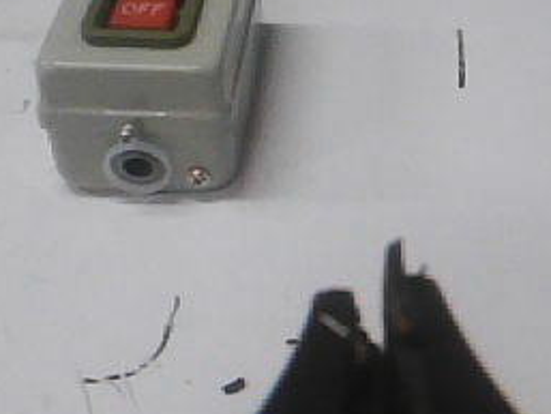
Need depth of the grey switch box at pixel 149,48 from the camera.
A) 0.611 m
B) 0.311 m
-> B)
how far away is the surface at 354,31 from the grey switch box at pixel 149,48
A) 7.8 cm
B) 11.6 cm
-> B)
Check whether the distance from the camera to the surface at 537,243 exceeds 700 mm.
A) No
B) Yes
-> A)
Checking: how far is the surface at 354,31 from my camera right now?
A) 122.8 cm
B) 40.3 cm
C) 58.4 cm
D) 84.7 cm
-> B)
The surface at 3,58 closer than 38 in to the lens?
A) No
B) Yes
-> B)
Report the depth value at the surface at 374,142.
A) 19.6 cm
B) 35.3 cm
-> B)
